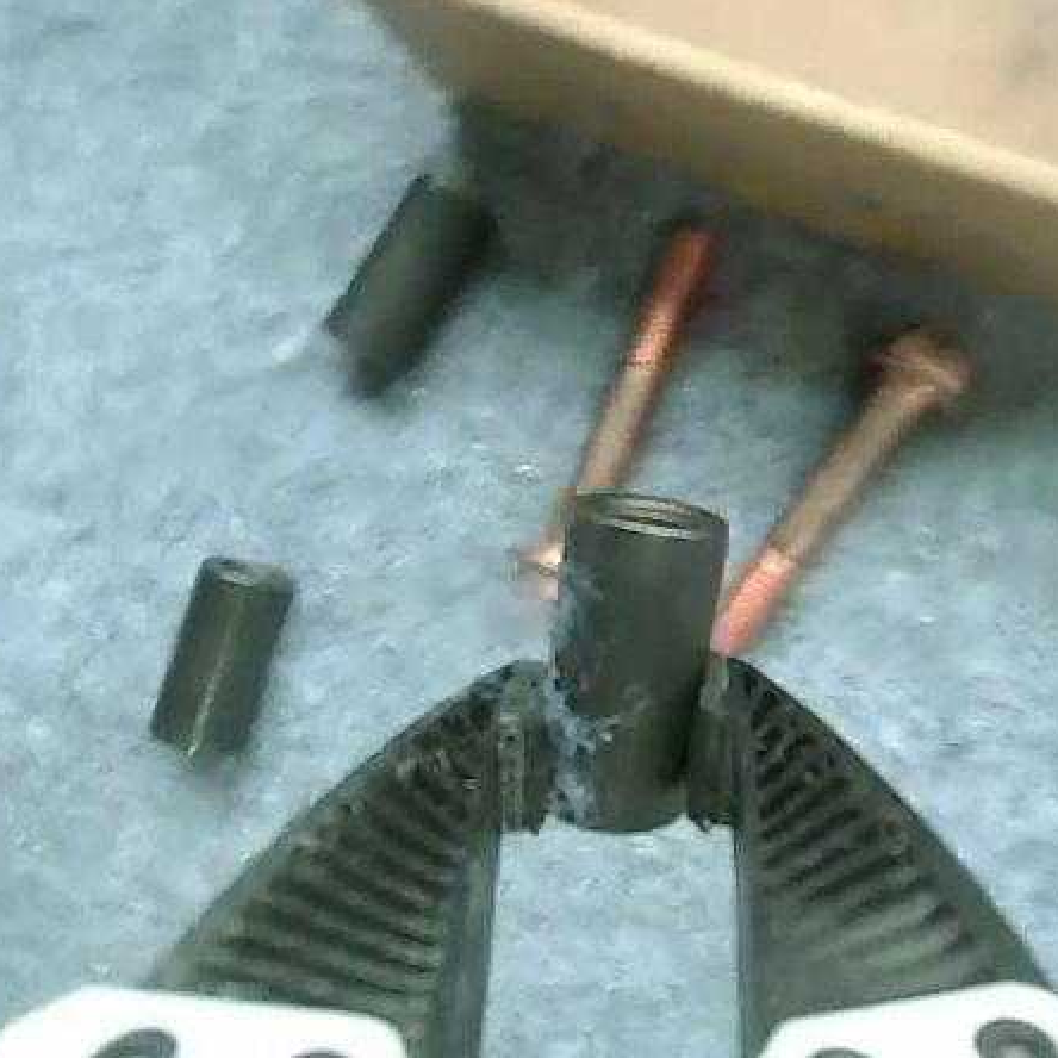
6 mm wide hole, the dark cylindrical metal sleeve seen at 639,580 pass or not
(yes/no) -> No
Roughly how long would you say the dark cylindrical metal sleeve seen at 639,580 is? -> About 35 mm
